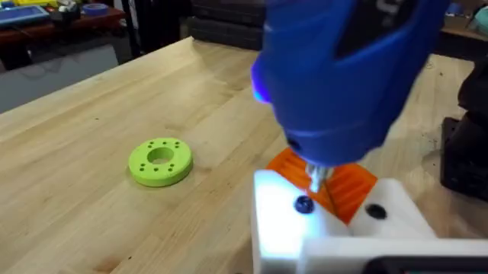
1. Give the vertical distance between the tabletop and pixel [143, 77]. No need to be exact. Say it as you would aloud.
zero centimetres
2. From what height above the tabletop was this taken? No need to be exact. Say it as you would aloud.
twenty-nine centimetres
